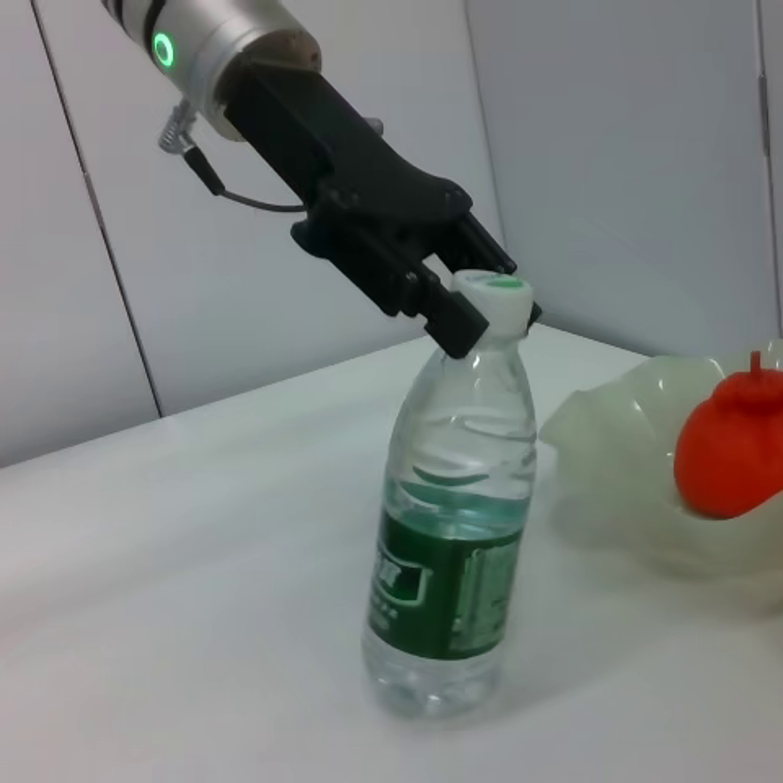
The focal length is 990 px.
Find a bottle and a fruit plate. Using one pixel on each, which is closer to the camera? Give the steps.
Bottle: at (462, 452), depth ~ 37.9 cm
Fruit plate: at (612, 433), depth ~ 58.4 cm
Depths: 37.9 < 58.4
Closer: bottle
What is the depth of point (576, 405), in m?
0.57
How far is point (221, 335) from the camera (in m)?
0.91
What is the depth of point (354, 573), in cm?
55.0
